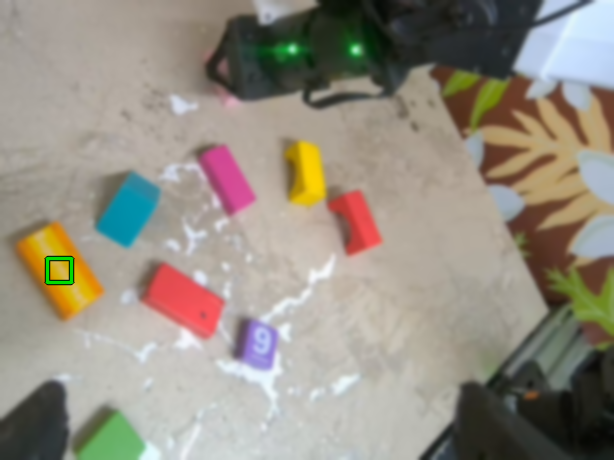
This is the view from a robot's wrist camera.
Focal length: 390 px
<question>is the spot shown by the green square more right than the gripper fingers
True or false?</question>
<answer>False</answer>
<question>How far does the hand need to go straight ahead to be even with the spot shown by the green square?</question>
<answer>About 0.151 m</answer>
